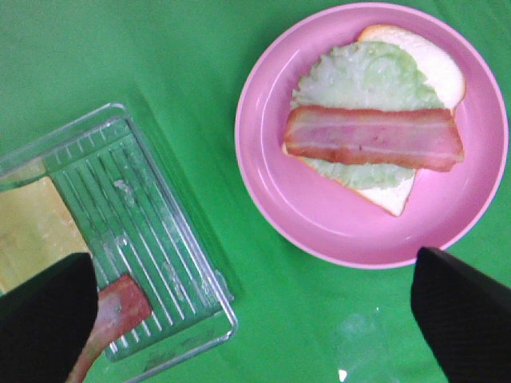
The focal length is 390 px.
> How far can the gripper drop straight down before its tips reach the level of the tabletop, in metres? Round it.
I'd estimate 0.22 metres.
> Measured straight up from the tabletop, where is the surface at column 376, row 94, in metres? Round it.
It's 0.03 metres up.
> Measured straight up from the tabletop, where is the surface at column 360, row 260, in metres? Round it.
It's 0.03 metres up.
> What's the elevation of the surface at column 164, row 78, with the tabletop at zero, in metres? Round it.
Its height is 0.00 metres.
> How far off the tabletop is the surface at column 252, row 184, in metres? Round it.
It's 0.03 metres up.
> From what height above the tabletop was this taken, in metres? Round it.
The camera is at 0.34 metres.
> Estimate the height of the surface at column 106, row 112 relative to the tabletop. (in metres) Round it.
It's 0.00 metres up.
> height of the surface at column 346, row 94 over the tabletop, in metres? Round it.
It's 0.03 metres up.
